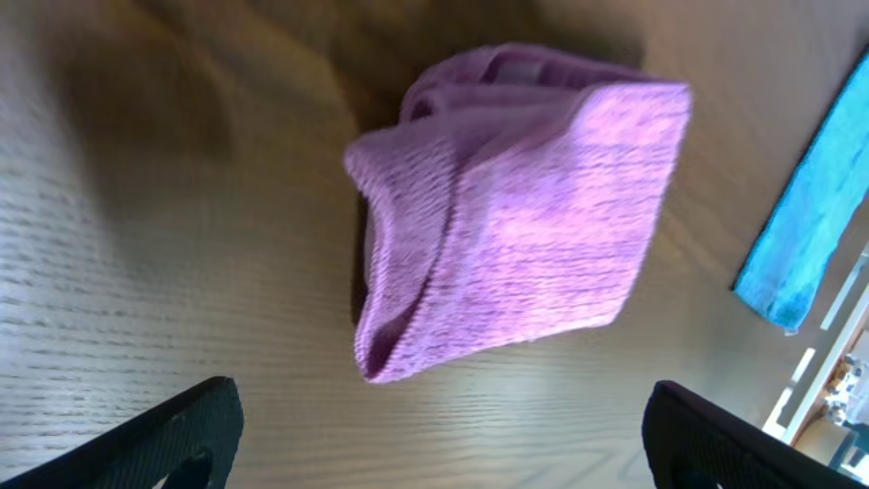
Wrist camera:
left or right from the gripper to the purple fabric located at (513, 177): right
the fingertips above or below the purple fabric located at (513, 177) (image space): below
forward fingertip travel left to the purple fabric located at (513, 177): 0.064 m
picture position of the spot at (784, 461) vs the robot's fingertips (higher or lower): lower
